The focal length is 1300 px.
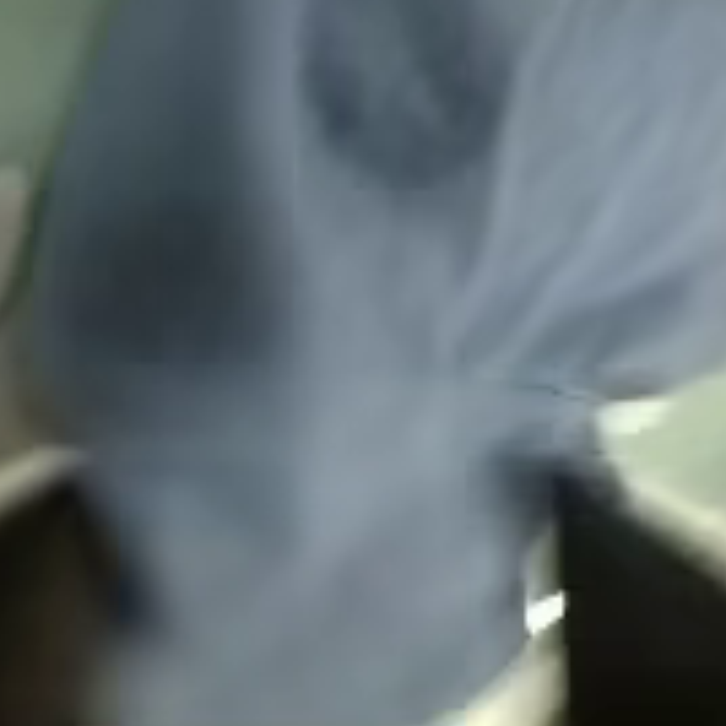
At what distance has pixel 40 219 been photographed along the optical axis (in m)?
0.14

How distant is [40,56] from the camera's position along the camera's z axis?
129 millimetres

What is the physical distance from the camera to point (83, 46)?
0.13m

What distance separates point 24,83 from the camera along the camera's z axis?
129 millimetres

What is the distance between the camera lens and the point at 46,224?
13.7cm

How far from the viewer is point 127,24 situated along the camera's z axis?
0.421ft

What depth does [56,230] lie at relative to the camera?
0.14 m
